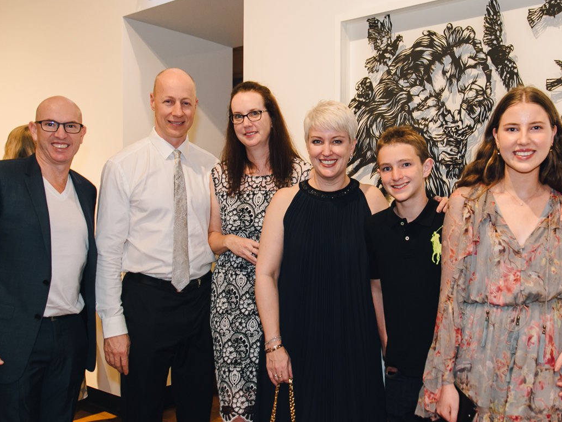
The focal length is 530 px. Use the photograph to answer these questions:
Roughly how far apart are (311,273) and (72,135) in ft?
3.77

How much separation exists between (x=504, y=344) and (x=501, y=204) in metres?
0.43

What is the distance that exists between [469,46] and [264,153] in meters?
0.93

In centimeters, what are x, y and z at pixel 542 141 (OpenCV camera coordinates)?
(79, -21, 159)

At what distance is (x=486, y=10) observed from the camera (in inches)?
81.6

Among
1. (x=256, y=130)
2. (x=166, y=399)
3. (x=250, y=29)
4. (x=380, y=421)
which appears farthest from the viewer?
(x=166, y=399)

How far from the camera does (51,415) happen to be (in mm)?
2145

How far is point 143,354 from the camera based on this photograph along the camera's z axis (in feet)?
7.29

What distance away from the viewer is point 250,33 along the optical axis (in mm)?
2939

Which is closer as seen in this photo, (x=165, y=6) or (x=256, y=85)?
(x=256, y=85)

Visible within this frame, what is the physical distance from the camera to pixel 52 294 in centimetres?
211

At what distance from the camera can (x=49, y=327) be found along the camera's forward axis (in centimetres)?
210

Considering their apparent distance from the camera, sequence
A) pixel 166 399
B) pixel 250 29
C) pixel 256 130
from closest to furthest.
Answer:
pixel 256 130 → pixel 250 29 → pixel 166 399

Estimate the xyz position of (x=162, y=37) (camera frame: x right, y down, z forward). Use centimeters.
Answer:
(-86, -126, 386)

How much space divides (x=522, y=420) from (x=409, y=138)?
931 millimetres

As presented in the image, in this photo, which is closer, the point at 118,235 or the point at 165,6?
the point at 118,235

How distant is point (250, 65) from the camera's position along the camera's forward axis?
2.95 metres

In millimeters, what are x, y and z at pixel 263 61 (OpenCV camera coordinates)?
(-95, -810, 2881)

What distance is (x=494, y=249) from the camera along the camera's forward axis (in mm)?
1610

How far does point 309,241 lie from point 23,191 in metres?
1.13

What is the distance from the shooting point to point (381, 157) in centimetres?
180

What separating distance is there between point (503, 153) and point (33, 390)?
6.28 ft

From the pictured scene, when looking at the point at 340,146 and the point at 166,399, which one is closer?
the point at 340,146
